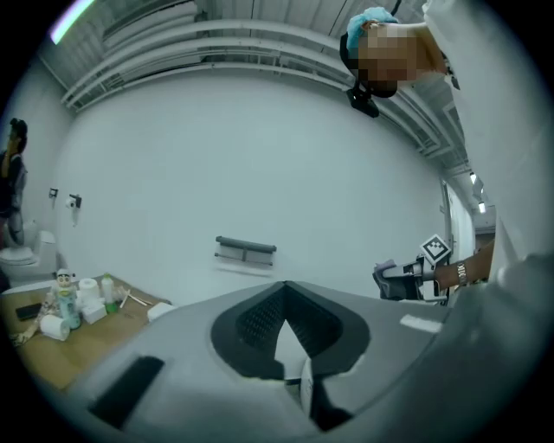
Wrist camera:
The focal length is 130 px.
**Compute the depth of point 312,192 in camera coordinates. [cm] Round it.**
Close to 80 centimetres.

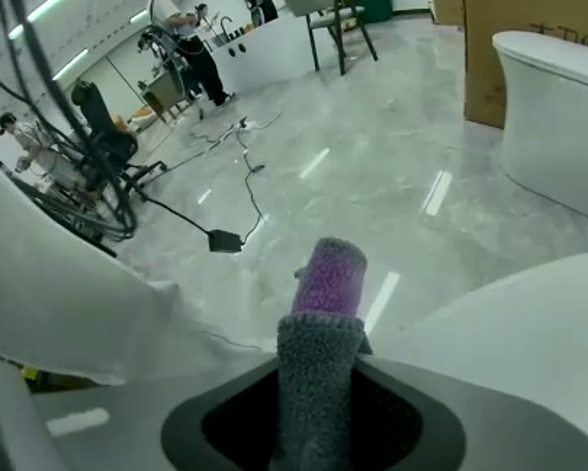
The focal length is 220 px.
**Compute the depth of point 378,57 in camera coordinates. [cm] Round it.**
Close to 157 centimetres.

